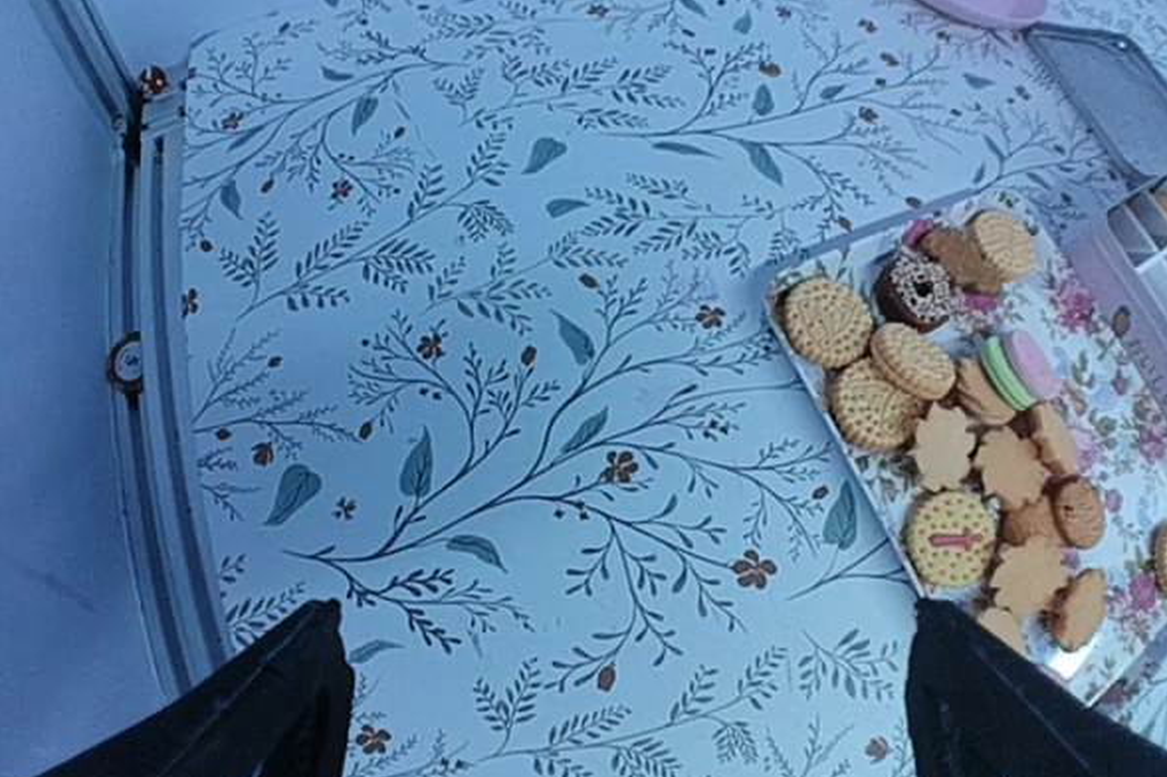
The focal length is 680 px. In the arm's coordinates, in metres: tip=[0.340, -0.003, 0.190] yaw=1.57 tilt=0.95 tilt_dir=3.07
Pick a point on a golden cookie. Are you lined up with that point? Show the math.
Golden cookie: pixel (827, 324)
Where the gripper would land, going straight down: (582, 646)
Error right in the image ≈ 0.117 m
Error up in the image ≈ 0.149 m
Image right, in the arm's axes = (cos(yaw), sin(yaw)) = (cos(1.57), sin(1.57)) = (0.001, 1.000)
Image up, in the arm's axes = (-sin(yaw), cos(yaw)) = (-1.000, 0.001)
Move = error right * image right + error up * image up = 0.117 * (0.001, 1.000) + 0.149 * (-1.000, 0.001) = (-0.149, 0.117) m
New position = tip + move = (0.340, -0.003) + (-0.149, 0.117) = (0.191, 0.114) m
Length of the move = sqrt((-0.149)^2 + 0.117^2) = 0.189 m
Lined up (within 0.02 m)? 0.189 >= 0.02, so no
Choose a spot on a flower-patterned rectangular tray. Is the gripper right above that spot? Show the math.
Flower-patterned rectangular tray: pixel (1132, 454)
Where the gripper would land, going straight down: (582, 646)
Error right in the image ≈ 0.322 m
Error up in the image ≈ 0.077 m
Image right, in the arm's axes = (cos(yaw), sin(yaw)) = (cos(1.57), sin(1.57)) = (0.001, 1.000)
Image up, in the arm's axes = (-sin(yaw), cos(yaw)) = (-1.000, 0.001)
Move = error right * image right + error up * image up = 0.322 * (0.001, 1.000) + 0.077 * (-1.000, 0.001) = (-0.077, 0.322) m
New position = tip + move = (0.340, -0.003) + (-0.077, 0.322) = (0.263, 0.319) m
Length of the move = sqrt((-0.077)^2 + 0.322^2) = 0.331 m
Lined up (within 0.02 m)? 0.331 >= 0.02, so no
